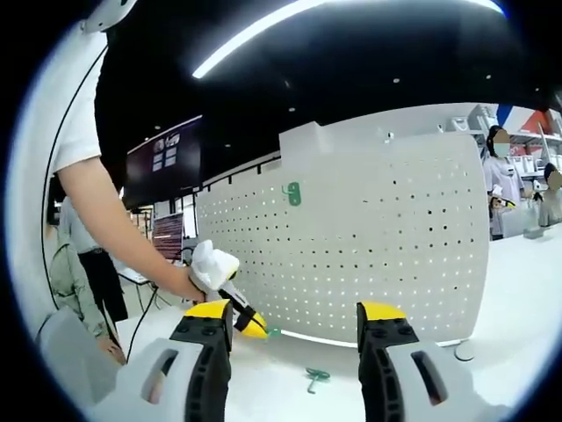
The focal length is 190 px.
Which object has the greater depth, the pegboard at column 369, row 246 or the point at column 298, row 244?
The point at column 298, row 244
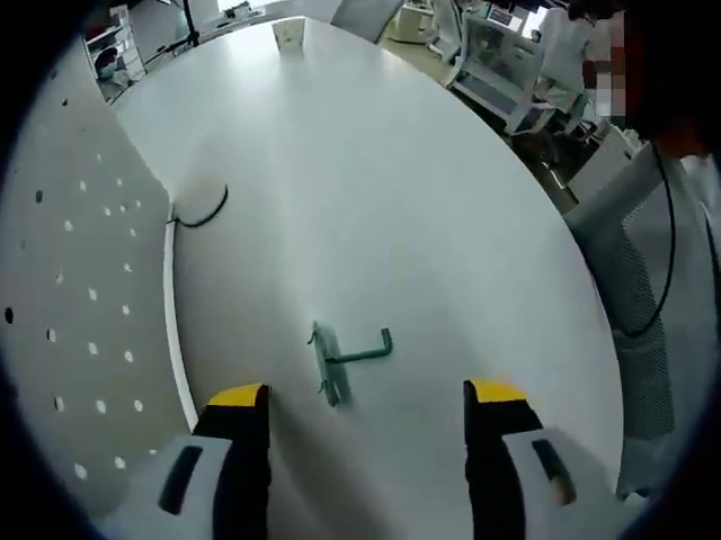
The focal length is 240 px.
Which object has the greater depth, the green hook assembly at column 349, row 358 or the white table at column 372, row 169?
The white table
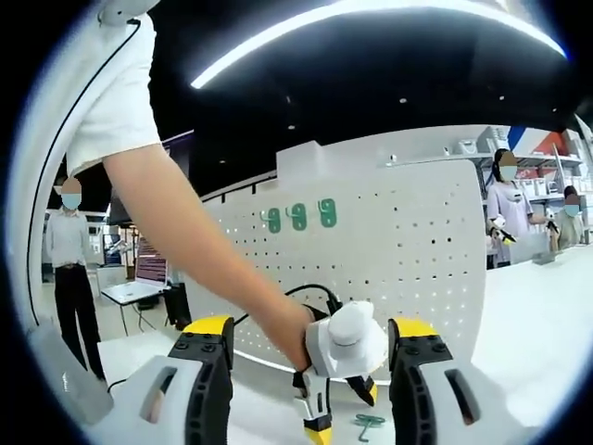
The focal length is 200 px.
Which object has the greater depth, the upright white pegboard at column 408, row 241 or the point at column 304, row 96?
The point at column 304, row 96
